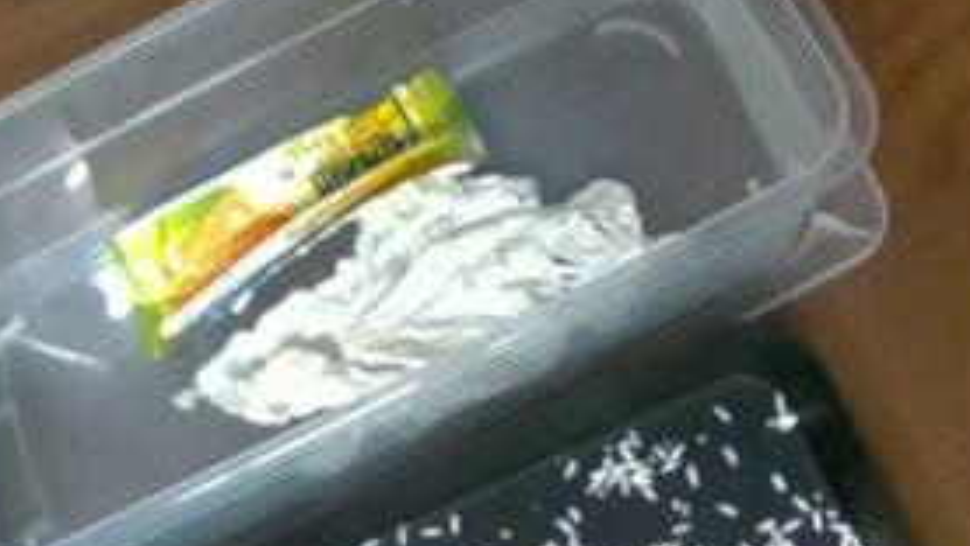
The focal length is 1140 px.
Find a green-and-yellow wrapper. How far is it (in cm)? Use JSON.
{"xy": [211, 239], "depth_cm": 39.3}
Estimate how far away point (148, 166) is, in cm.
37.7
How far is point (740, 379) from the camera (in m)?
0.370
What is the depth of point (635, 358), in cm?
37.7
